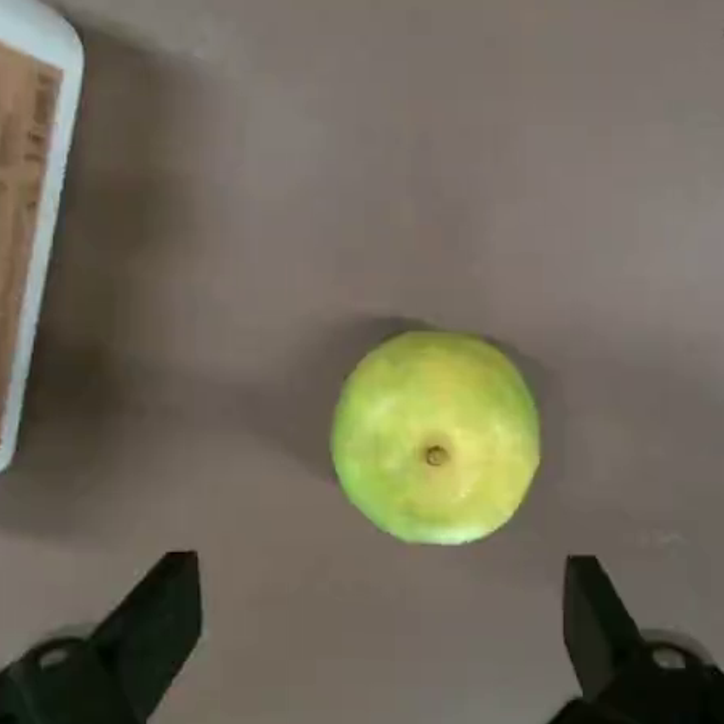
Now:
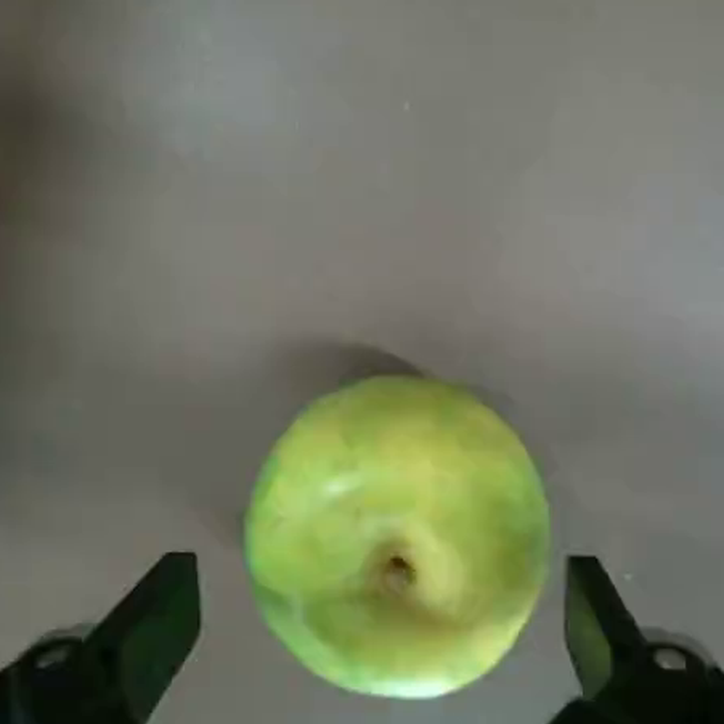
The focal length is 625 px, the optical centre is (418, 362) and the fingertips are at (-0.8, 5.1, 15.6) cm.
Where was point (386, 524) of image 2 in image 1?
[425, 423]
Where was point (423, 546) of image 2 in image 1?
[452, 437]
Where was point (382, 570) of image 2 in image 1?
[426, 453]
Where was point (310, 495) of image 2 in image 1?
[372, 406]
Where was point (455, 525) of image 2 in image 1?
[471, 421]
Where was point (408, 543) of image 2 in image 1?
[442, 435]
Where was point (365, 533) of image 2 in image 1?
[412, 429]
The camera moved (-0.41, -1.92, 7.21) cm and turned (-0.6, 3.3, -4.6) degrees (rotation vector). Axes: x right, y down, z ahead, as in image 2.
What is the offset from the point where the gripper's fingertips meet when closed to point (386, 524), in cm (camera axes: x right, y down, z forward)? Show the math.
In image 1: (425, 423)
Lens distortion: small
Corrected for the turn = (425, 423) rotated by (0.6, -3.3, 4.6) degrees = (384, 415)
Parallax in y = 415 − 524 = -109 px
Pixels from centre = 415 − 362 = 53 px
Depth = (focal length × move down − pixels from centre × move ahead) ÷ parallax = (625 × (-1.92) − 53 × 7.21) ÷ (-109) = (-1200 − 382.13) ÷ (-109) = -1582.13 ÷ (-109) = 14.5 cm
Right of the camera = (x − centre x) × depth ÷ focal length = (386 − 418) × 14.5 ÷ 625 = -0.7 cm
Down from the camera = (y − centre y) × depth ÷ focal length = (524 − 362) × 14.5 ÷ 625 = 3.8 cm
From the fingertips = (right, down, depth) − fingertips = (-0.7, 3.8, 14.5) − (-0.8, 5.1, 15.6) = (0.1, -1.3, -1.1) cm
Between the fingers? maybe
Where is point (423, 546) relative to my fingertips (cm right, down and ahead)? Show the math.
In image 1: (452, 437)
Lens distortion: small
Corrected for the turn = (452, 437) rotated by (0.6, -3.3, 4.6) degrees = (410, 431)
Parallax in y = 431 − 546 = -115 px
Pixels from centre = 431 − 362 = 69 px
Depth = (focal length × move down − pixels from centre × move ahead) ÷ parallax = (625 × (-1.92) − 69 × 7.21) ÷ (-115) = (-1200 − 497.49) ÷ (-115) = -1697.49 ÷ (-115) = 14.8 cm
Right of the camera = (x − centre x) × depth ÷ focal length = (423 − 418) × 14.8 ÷ 625 = 0.1 cm
Down from the camera = (y − centre y) × depth ÷ focal length = (546 − 362) × 14.8 ÷ 625 = 4.4 cm
From the fingertips = (right, down, depth) − fingertips = (0.1, 4.4, 14.8) − (-0.8, 5.1, 15.6) = (0.9, -0.7, -0.8) cm
Between the fingers? yes
